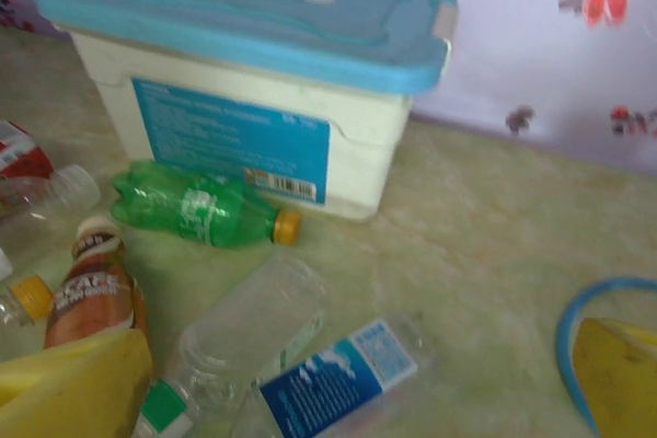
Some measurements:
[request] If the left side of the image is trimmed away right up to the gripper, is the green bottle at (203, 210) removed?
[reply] yes
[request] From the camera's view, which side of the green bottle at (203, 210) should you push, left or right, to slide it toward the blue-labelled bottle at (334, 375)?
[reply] left
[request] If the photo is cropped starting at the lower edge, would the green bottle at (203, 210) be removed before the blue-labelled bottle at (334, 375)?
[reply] no
